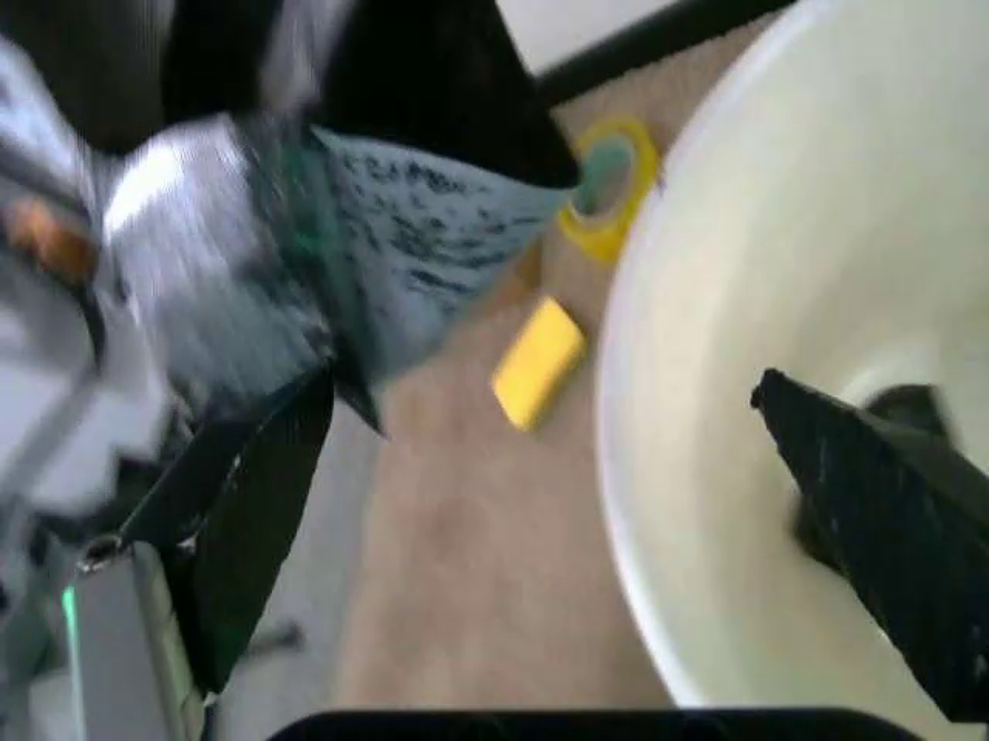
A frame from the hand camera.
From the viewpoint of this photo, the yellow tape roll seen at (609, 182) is 57.7 cm away.
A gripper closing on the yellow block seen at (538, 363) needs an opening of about 7.1 cm.
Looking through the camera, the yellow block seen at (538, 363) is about 56.5 cm away.
